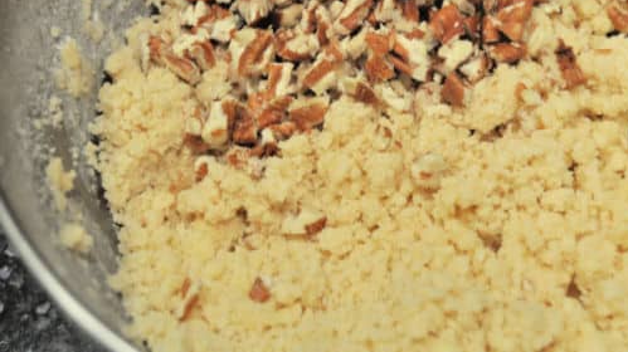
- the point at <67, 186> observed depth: 10.6 inches.
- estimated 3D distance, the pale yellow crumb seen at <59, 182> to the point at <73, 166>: 0.3 inches.
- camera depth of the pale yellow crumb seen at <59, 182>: 10.5 inches.
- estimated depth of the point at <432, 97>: 11.3 inches.
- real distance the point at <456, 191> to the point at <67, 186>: 3.8 inches.
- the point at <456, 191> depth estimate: 10.6 inches.
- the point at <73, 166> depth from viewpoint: 10.8 inches.
